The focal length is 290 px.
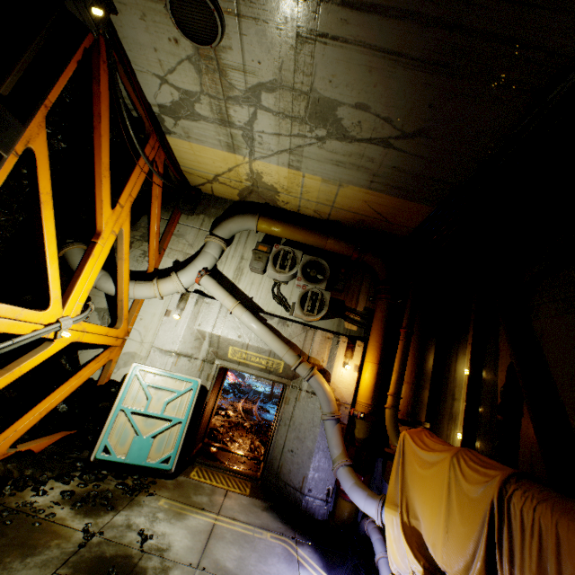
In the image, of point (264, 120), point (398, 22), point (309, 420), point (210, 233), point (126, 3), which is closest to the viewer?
point (398, 22)

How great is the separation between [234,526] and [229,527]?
0.44 ft

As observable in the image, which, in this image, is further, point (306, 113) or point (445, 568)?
point (306, 113)

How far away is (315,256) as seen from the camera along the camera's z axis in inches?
331

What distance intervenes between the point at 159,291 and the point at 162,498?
4349 millimetres

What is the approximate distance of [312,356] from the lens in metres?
7.37

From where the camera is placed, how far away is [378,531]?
5238mm

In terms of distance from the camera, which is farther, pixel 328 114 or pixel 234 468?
pixel 234 468

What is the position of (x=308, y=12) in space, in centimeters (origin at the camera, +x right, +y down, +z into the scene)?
(27, -351, 366)

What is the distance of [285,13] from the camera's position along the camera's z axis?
3752 millimetres

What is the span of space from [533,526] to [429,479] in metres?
1.82

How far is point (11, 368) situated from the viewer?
4551mm

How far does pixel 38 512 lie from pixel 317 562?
4.36 m

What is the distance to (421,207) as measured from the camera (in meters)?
6.61

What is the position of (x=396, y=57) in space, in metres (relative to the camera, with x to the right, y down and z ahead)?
(1.47, -3.09, 3.87)

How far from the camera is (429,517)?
4.35 m

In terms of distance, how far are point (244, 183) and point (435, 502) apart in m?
7.69

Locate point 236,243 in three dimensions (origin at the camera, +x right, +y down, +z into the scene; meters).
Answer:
(-1.49, -1.30, 8.42)

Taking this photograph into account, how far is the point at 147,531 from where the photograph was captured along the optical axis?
4387 mm

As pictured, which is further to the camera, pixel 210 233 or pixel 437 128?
pixel 210 233

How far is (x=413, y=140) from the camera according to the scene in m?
5.01

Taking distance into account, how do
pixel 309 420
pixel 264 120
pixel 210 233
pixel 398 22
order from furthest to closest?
pixel 210 233, pixel 309 420, pixel 264 120, pixel 398 22

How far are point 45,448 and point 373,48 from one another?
8932mm
